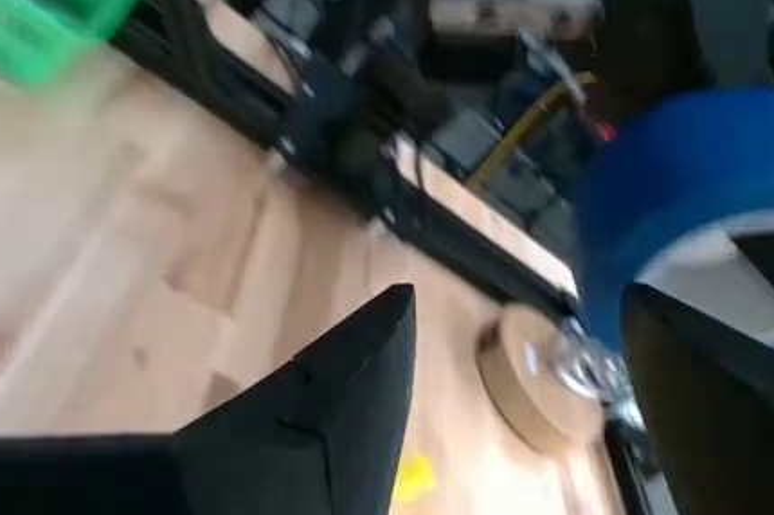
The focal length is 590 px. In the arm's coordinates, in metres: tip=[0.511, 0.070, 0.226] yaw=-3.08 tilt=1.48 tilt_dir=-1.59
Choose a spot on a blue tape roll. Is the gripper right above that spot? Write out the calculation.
Blue tape roll: pixel (735, 152)
Going straight down, the gripper lands at: (530, 305)
Error right in the image ≈ 0.006 m
Error up in the image ≈ 0.008 m
Image right, in the arm's axes = (cos(yaw), sin(yaw)) = (cos(-3.08), sin(-3.08)) = (-0.998, -0.062)
Image up, in the arm's axes = (-sin(yaw), cos(yaw)) = (0.062, -0.998)
Move = error right × image right + error up × image up = 0.006 × (-0.998, -0.062) + 0.008 × (0.062, -0.998) = (-0.005, -0.008) m
Target = tip + move = (0.511, 0.070) + (-0.005, -0.008) = (0.506, 0.062) m
Distance to move = √((-0.005)² + (-0.008)²) = 0.009 m
Lined up (within 0.02 m)? 0.009 < 0.02, so yes
